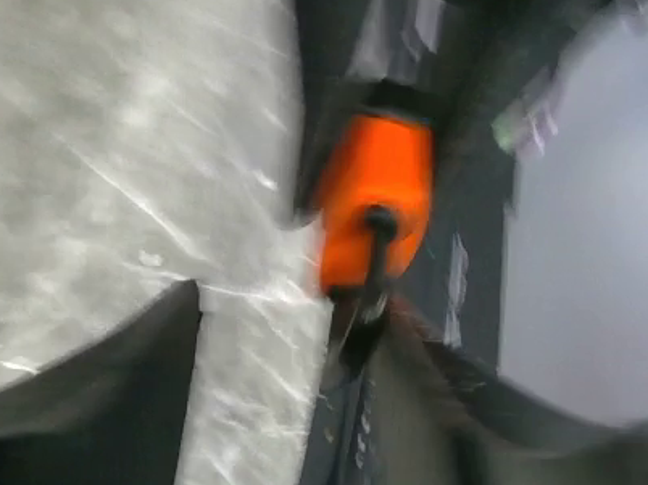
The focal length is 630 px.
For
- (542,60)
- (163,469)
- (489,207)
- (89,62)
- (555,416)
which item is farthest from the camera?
(489,207)

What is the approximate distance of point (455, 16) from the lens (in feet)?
0.571

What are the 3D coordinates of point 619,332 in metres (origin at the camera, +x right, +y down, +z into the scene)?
(0.281, 0.086, 0.605)

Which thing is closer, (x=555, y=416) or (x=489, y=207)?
(x=555, y=416)

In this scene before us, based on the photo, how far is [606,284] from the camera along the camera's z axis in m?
0.617

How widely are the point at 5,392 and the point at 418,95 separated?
121mm

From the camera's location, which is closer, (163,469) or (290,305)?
(163,469)

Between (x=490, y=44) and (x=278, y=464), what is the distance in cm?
32.7

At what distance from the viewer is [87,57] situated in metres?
0.421

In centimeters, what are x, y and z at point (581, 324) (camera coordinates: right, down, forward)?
(23.5, 7.5, 58.1)

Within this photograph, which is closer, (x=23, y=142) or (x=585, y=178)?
(x=23, y=142)

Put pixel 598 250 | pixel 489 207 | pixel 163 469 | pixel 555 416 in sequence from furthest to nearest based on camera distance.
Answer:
pixel 598 250
pixel 489 207
pixel 163 469
pixel 555 416

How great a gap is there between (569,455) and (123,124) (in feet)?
1.367

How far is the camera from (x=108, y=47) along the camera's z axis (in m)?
0.431

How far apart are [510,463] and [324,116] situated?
11.3cm

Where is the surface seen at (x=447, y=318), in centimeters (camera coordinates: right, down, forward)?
(9.8, 6.0, 50.4)

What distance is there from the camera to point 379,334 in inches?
5.41

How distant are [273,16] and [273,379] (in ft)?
0.957

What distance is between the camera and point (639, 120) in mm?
739

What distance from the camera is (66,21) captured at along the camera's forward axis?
16.57 inches

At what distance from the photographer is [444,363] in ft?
0.318

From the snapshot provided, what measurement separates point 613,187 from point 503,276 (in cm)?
21.3

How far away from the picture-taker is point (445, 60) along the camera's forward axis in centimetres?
17.2
